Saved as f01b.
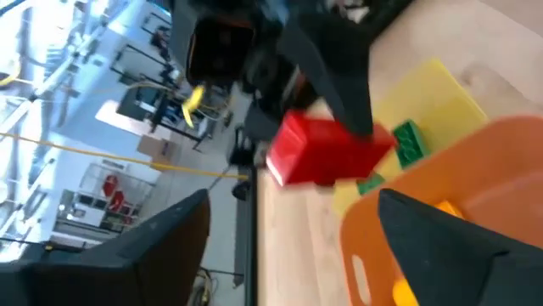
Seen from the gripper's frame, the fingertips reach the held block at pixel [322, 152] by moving 0.01 meters right, 0.01 meters up and 0.02 meters forward.
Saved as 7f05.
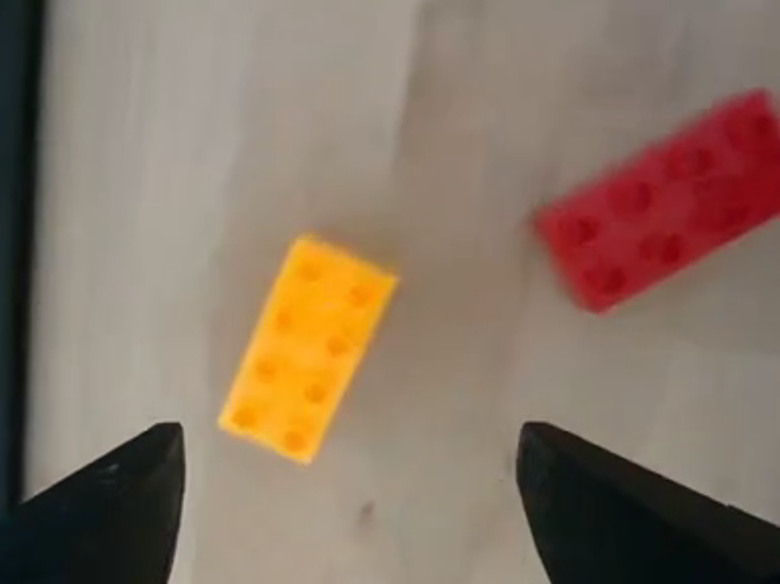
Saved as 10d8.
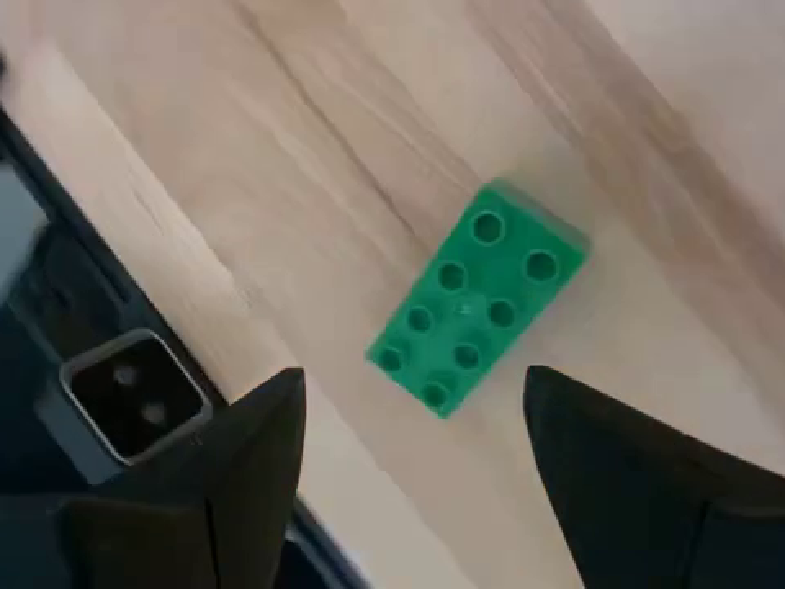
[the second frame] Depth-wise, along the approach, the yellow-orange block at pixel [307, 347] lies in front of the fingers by 0.08 meters.
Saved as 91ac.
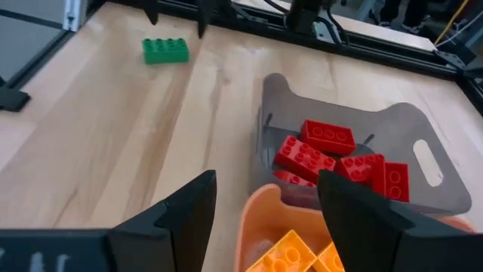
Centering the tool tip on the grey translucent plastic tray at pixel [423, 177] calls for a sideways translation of 0.18 meters right.
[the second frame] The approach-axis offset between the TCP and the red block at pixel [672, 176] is 0.08 meters.
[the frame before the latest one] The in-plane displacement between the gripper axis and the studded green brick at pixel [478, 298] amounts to 0.02 meters right and 0.00 meters up.
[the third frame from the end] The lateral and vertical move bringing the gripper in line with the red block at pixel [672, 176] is 0.09 meters right and 0.04 meters up.
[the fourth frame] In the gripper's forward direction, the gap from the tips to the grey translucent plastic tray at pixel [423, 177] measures 0.13 meters.
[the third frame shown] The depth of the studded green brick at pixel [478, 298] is 0.14 meters.
